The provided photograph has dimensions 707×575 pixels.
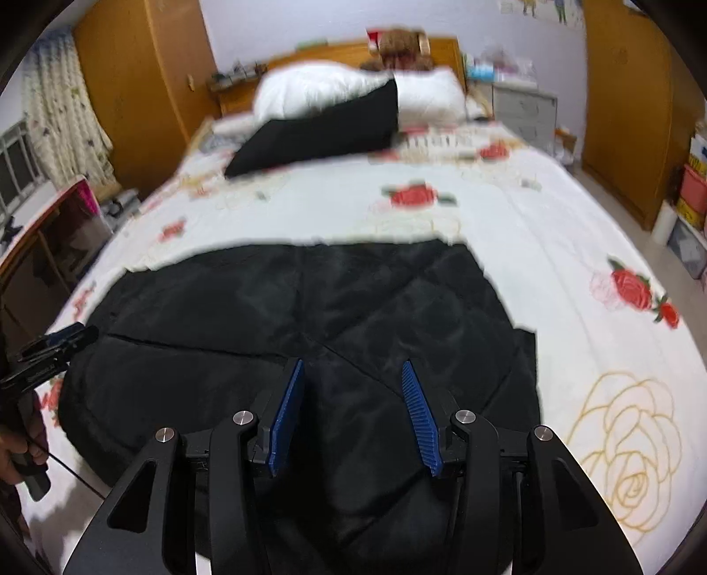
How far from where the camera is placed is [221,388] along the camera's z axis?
0.450 feet

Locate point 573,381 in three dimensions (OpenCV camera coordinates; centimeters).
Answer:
(20.8, 7.9, 18.3)

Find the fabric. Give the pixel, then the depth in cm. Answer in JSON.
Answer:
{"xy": [309, 319], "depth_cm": 16.4}

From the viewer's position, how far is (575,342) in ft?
0.687

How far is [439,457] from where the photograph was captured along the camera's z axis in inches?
2.51

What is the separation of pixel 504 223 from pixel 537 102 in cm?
109.5

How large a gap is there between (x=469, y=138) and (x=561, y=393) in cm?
77.9

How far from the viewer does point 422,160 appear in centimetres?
58.4

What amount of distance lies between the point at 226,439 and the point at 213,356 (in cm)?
10.2

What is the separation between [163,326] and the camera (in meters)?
0.172

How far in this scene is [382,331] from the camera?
15.4 centimetres

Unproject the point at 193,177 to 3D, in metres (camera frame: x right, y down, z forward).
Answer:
(-0.656, -0.494, 0.911)

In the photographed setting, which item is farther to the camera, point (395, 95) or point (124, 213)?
point (124, 213)

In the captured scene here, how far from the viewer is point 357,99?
61.5 centimetres

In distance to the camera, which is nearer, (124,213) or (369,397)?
(369,397)

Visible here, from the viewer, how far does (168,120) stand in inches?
37.22

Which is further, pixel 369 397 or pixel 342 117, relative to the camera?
pixel 342 117

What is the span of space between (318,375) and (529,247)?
13.44 inches
